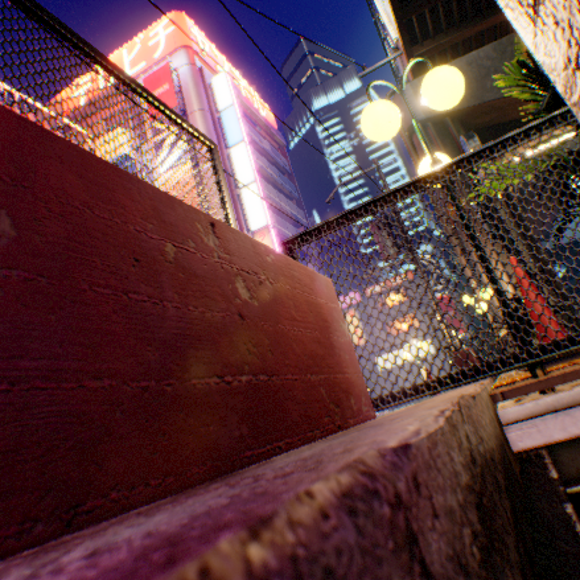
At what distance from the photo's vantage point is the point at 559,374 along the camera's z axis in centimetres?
212

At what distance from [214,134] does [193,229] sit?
1190 inches

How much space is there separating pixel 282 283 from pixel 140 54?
3842 centimetres

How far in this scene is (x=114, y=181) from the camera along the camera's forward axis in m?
1.02

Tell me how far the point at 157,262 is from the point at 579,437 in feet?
7.51

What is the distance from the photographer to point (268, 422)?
1.25 m

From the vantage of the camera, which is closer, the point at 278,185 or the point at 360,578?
the point at 360,578

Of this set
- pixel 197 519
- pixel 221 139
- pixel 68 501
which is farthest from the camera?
pixel 221 139

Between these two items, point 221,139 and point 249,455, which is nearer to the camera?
point 249,455

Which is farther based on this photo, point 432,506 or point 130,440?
point 130,440

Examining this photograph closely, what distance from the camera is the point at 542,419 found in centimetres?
205

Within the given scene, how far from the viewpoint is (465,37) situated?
1161 cm

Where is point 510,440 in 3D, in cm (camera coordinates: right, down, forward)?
(107, 72, 210)

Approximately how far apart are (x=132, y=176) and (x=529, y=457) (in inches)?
88.0

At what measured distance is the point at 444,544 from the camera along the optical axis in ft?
1.36

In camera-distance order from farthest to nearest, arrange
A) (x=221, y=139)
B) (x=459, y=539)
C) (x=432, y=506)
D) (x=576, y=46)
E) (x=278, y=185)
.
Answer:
(x=278, y=185), (x=221, y=139), (x=576, y=46), (x=459, y=539), (x=432, y=506)

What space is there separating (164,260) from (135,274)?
0.12m

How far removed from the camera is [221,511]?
285 millimetres

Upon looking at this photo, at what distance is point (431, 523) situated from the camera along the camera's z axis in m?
0.40

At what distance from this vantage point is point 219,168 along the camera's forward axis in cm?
286

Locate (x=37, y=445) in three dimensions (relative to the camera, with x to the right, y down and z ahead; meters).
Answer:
(-0.37, 0.22, 0.66)

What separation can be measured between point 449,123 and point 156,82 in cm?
2530

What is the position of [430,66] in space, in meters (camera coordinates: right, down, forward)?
(0.97, -1.55, 2.76)
